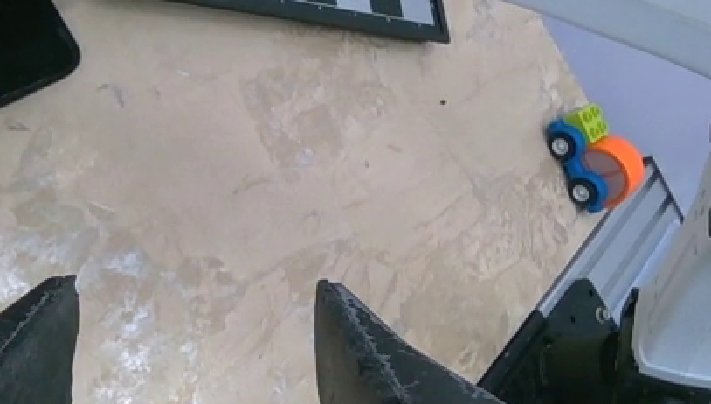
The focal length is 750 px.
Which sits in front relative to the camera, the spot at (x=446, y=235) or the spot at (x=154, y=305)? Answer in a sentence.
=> Of the spot at (x=154, y=305) and the spot at (x=446, y=235), the one nearer the lens is the spot at (x=154, y=305).
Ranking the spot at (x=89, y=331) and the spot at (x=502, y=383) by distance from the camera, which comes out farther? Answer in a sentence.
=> Comparing the spot at (x=502, y=383) and the spot at (x=89, y=331), the more distant object is the spot at (x=502, y=383).
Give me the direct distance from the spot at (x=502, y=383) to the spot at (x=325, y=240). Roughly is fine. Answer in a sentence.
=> A straight line from the spot at (x=502, y=383) to the spot at (x=325, y=240) would be 20cm long.
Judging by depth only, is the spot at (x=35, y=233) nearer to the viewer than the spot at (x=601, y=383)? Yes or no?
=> yes
